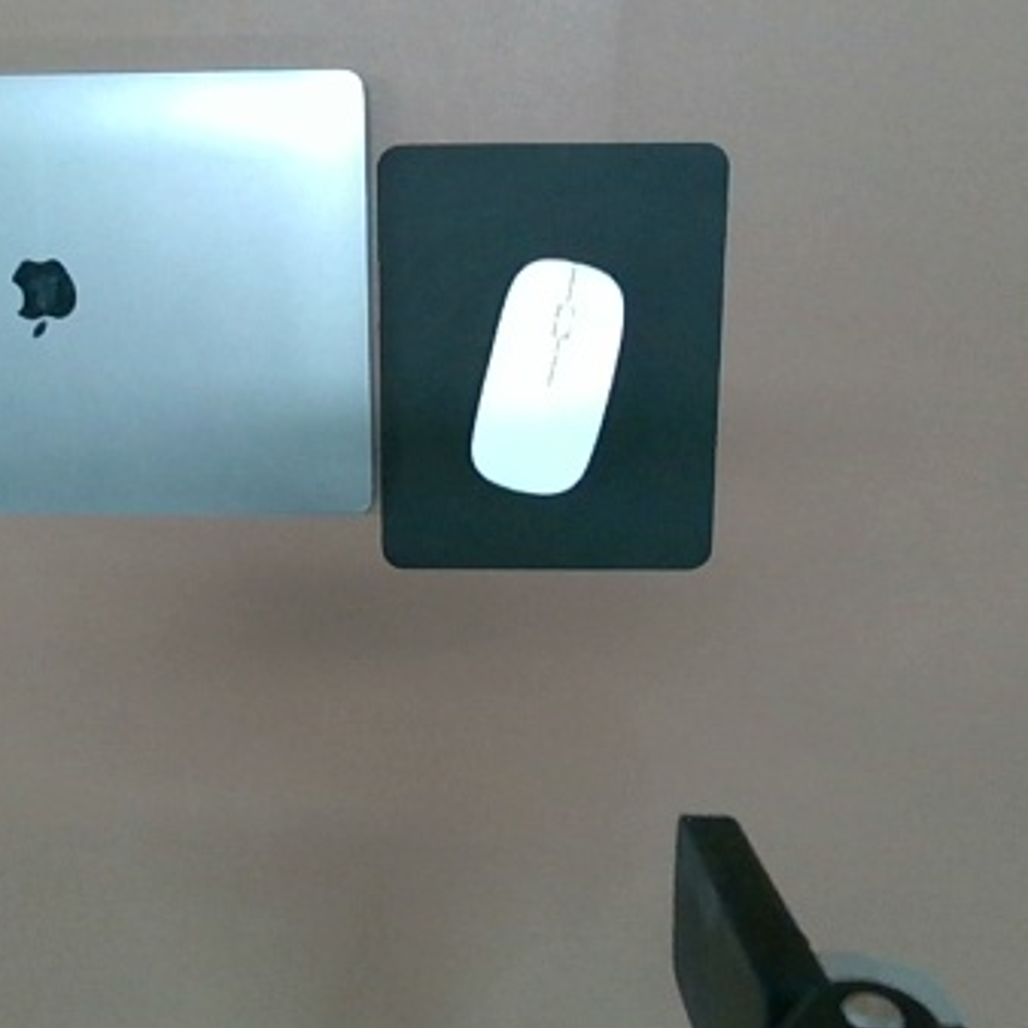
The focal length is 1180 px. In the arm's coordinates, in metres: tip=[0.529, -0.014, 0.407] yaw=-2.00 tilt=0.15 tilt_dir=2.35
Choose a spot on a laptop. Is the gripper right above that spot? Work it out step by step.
Laptop: pixel (41, 293)
Where the gripper would land: (427, 334)
Offset right in the picture ≈ -0.182 m
Offset up in the picture ≈ 0.025 m
Picture right, in the arm's axes = (cos(yaw), sin(yaw)) = (cos(-2.00), sin(-2.00)) = (-0.416, -0.909)
Picture up, in the arm's axes = (-sin(yaw), cos(yaw)) = (0.909, -0.416)
Move = offset right × picture right + offset up × picture up = -0.182 × (-0.416, -0.909) + 0.025 × (0.909, -0.416) = (0.098, 0.155) m
Target = tip + move = (0.529, -0.014) + (0.098, 0.155) = (0.627, 0.141) m
Length of the move = √(0.098² + 0.155²) = 0.183 m
Lined up (within 0.02 m)? 0.183 ≥ 0.02, so no
